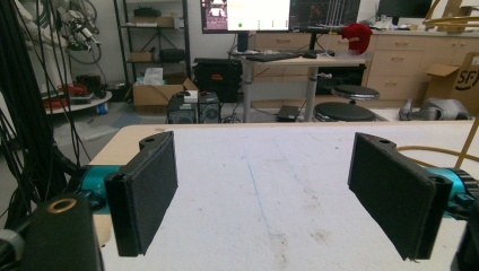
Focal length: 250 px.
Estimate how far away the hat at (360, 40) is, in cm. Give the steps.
True size ≈ 18.5 cm
Opposite edges: (351, 25), (366, 49)
Size in pixels = √((366 - 351)² + (49 - 25)²) = 28 px
Distance from the camera = focal length · true size / size in pixels = 250 · 18.5 / 28 = 165.2 cm
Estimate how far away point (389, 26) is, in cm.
272.9
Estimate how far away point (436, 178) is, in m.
0.066
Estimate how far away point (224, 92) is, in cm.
282.2
